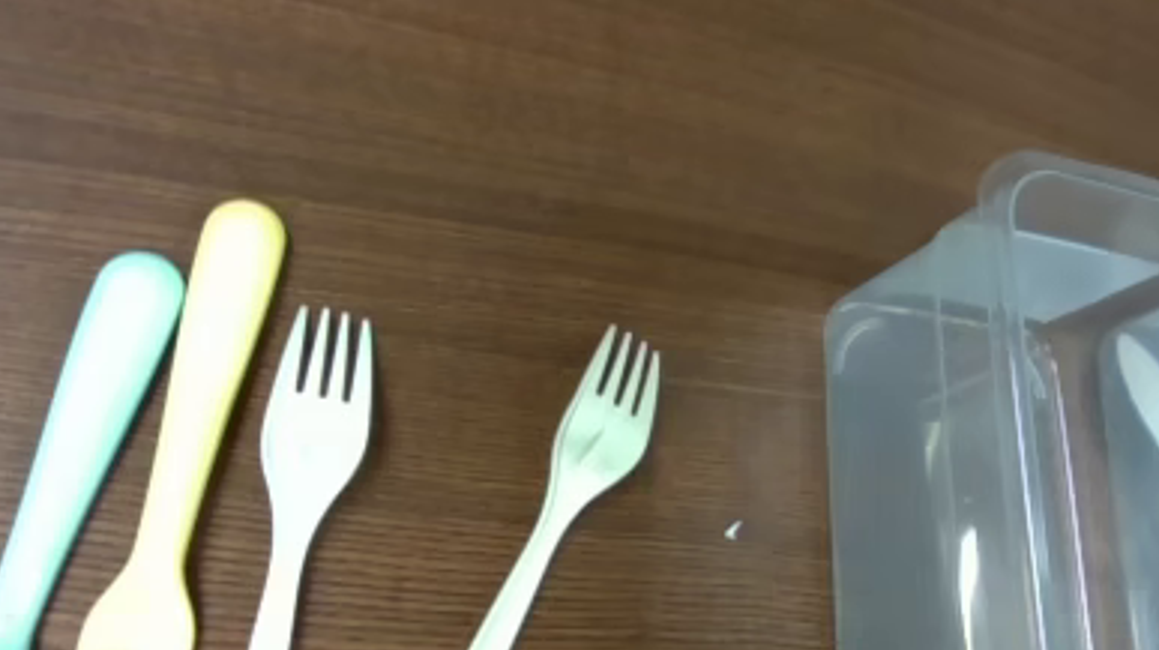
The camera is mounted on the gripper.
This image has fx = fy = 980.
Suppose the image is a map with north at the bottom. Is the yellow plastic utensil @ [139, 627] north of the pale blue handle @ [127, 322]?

yes

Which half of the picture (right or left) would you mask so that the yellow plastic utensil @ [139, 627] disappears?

left

